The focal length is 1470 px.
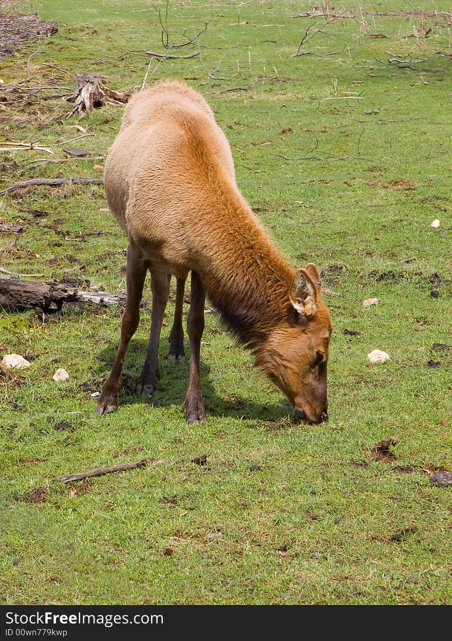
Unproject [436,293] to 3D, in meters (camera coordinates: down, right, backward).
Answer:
(-0.29, 2.28, -15.90)

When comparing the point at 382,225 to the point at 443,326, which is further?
the point at 382,225

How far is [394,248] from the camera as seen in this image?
1845 centimetres

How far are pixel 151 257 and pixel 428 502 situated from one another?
3662 mm

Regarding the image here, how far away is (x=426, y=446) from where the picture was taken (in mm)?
10070

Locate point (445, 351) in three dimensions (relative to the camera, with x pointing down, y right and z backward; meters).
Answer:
(0.28, 1.98, -13.24)

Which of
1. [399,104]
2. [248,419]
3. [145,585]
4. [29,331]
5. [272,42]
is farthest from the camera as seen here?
[272,42]

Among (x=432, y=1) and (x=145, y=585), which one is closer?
(x=145, y=585)

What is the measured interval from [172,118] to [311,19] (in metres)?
35.7

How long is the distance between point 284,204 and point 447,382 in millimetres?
10250

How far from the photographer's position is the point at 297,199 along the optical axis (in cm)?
2247

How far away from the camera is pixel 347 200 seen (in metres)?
22.2

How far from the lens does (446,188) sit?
22.4 m

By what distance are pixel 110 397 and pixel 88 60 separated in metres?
27.5

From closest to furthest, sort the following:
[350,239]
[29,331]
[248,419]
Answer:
[248,419] → [29,331] → [350,239]

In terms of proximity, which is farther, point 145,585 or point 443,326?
point 443,326

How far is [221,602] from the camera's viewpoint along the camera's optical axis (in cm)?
735

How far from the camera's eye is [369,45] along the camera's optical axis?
137ft

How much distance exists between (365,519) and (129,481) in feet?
5.96

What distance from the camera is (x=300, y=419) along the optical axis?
11023 mm

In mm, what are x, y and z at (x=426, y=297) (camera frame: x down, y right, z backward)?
(-248, 2173, -15914)

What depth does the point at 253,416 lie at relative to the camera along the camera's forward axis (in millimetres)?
11711
